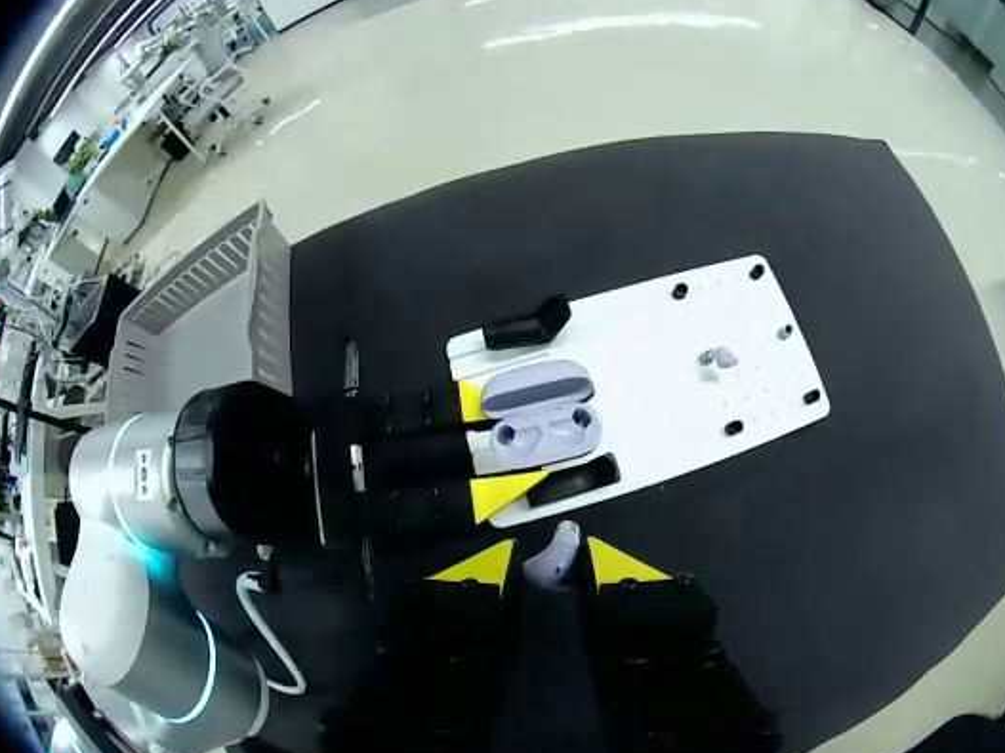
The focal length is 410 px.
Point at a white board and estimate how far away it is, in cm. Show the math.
Pixel: (666, 407)
Edges: (610, 292), (666, 479)
Size in pixels = sqrt((666 - 610)**2 + (479 - 292)**2) = 195 px
True size ~ 15.6 cm
Depth = focal length * true size / size in pixels = 410 * 15.6 / 195 = 32.8 cm
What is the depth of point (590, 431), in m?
0.171
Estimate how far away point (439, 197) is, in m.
0.368
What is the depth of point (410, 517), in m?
0.168
